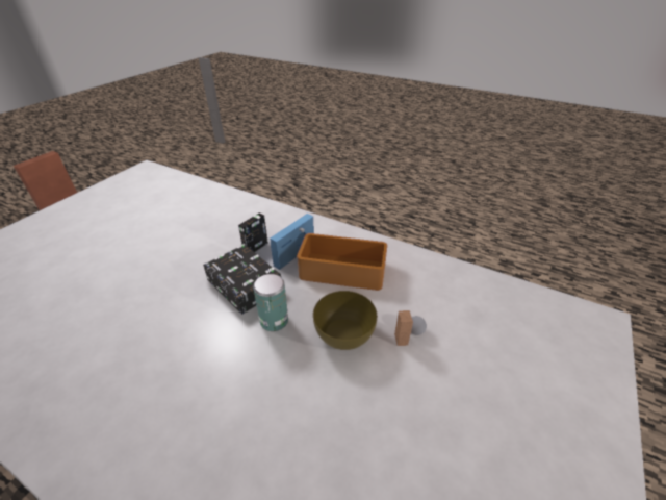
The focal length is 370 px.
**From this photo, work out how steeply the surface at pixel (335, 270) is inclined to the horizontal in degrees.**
90 degrees

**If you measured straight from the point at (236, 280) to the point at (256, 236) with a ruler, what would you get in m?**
0.18 metres

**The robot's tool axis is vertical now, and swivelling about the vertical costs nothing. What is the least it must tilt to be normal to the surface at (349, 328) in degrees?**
0 degrees

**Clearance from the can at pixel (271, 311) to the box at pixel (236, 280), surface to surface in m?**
0.03 metres

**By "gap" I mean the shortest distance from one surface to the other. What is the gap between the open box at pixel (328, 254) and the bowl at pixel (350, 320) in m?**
0.08 metres

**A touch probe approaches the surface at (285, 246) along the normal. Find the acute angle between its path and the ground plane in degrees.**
1 degree

